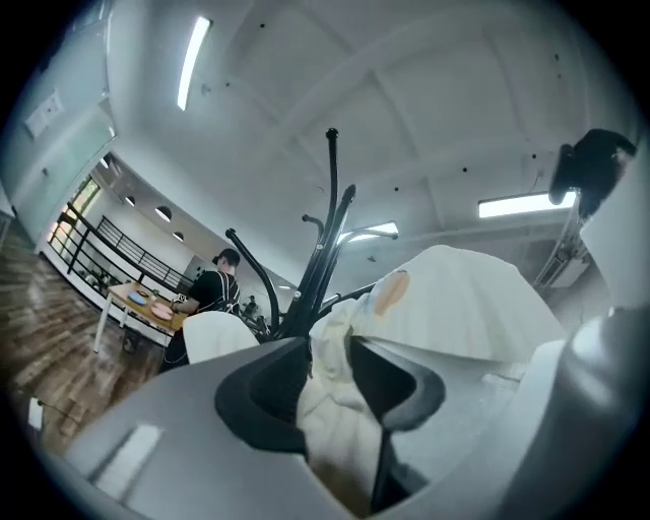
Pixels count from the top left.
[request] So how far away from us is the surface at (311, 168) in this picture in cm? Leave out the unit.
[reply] 243
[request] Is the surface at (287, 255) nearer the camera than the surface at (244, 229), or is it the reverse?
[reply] surface at (244, 229)
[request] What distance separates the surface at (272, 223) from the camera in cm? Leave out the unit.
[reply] 317
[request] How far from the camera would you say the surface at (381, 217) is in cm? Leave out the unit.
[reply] 287
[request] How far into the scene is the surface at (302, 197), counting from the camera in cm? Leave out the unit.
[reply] 302
